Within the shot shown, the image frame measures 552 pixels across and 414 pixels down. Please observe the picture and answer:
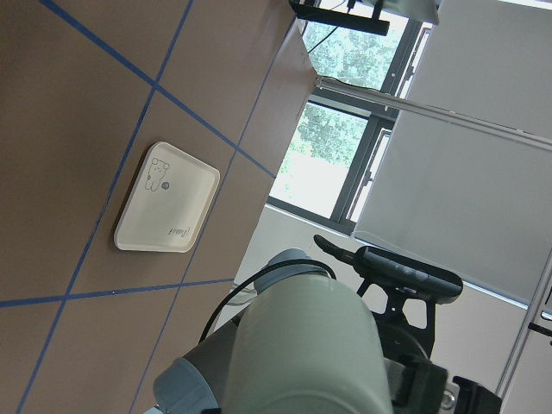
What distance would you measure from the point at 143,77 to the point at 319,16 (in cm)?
73.5

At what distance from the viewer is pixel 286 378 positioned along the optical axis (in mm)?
127

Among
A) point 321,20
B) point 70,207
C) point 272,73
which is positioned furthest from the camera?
point 321,20

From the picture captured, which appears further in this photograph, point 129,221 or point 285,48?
point 285,48

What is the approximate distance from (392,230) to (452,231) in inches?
13.29

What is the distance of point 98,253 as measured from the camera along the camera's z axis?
72.1 cm

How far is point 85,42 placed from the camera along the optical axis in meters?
0.540

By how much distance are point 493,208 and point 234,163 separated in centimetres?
182.9

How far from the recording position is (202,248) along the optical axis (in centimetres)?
110.9

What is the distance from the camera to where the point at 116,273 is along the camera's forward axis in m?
0.792

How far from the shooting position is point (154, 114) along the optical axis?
723 mm

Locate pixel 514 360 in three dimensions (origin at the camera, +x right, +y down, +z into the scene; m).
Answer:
(0.713, 0.455, 1.191)

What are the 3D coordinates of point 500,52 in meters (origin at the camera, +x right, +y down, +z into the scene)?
(1.349, -0.941, 2.394)

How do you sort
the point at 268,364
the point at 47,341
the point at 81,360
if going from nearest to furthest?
1. the point at 268,364
2. the point at 47,341
3. the point at 81,360

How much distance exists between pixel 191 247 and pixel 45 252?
438 millimetres

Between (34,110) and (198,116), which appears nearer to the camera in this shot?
(34,110)

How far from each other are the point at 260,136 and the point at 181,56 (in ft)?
1.558

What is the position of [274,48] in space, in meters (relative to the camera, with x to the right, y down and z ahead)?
(-0.003, -0.423, 1.058)

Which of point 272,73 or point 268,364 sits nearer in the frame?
point 268,364

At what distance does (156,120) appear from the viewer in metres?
0.734

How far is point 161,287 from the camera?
3.217ft

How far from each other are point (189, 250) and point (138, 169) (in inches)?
14.04

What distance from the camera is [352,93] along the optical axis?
1396 mm
